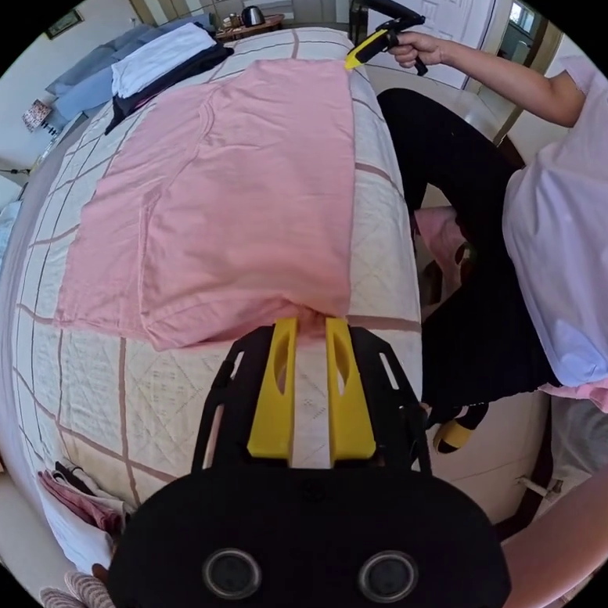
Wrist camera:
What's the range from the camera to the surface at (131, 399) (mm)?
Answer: 199 millimetres, roughly.
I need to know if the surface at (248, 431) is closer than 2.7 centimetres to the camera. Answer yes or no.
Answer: No.
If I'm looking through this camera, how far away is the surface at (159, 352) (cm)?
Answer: Around 20.7 centimetres.
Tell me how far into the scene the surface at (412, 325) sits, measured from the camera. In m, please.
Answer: Its depth is about 0.212 metres.
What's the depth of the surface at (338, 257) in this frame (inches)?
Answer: That's 8.1 inches.
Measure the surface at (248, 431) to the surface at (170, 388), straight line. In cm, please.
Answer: It's about 18.8 centimetres.
